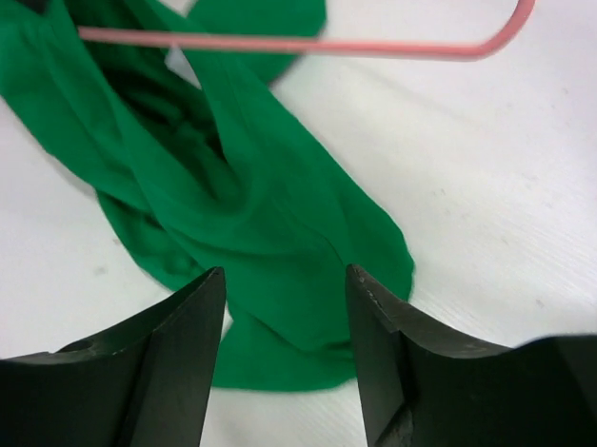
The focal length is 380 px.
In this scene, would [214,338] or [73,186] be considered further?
[73,186]

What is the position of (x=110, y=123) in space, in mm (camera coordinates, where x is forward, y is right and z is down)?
(265, -133, -71)

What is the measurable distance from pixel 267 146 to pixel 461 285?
0.165m

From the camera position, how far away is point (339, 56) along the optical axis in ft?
1.257

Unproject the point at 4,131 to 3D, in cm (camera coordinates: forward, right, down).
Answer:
(41.5, -32.7, -10.2)

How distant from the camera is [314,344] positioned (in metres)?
0.237

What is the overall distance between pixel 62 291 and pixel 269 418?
0.669ft

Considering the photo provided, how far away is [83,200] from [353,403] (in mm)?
297

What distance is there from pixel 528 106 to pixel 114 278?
0.379m

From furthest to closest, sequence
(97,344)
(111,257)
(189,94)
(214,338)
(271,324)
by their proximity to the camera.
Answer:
1. (111,257)
2. (189,94)
3. (271,324)
4. (214,338)
5. (97,344)

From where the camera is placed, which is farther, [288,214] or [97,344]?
[288,214]

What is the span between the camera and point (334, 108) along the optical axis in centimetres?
35.2

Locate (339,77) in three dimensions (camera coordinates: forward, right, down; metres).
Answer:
(0.370, 0.040, -0.144)

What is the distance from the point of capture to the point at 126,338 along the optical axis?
0.261ft

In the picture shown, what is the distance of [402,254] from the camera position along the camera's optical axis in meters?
0.259

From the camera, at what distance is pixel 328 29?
0.404 meters

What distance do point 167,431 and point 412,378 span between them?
5.5 cm

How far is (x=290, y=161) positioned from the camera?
0.249 m

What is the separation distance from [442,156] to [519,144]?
0.205 feet

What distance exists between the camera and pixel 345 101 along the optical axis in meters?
0.355

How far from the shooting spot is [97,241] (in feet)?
1.079

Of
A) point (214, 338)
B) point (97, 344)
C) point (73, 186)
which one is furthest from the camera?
point (73, 186)

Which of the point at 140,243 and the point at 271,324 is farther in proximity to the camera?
the point at 140,243
